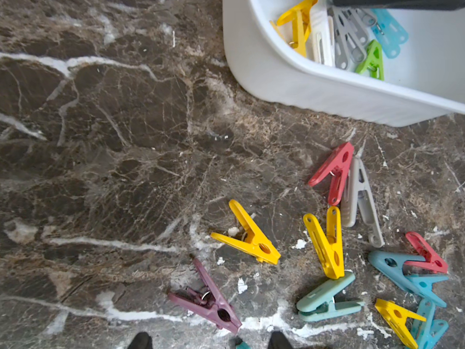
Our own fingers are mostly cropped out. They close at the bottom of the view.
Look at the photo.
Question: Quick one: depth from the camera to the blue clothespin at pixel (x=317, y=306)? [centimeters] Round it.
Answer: About 20cm from the camera.

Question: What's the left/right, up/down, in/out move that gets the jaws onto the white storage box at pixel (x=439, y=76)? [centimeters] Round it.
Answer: Move 23cm to the right, 8cm up and 22cm forward.

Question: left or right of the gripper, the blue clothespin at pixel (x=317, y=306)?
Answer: Pretty sure it's right.

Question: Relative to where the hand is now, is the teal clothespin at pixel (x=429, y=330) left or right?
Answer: From what I can see, right.

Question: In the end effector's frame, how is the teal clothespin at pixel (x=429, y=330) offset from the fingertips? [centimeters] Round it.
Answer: The hand-frame displacement from the fingertips to the teal clothespin at pixel (x=429, y=330) is 22cm to the right, 13cm down and 11cm forward.

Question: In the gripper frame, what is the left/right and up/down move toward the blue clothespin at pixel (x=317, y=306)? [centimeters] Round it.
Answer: The in-plane displacement from the gripper axis to the blue clothespin at pixel (x=317, y=306) amounts to 9cm to the right and 7cm down.

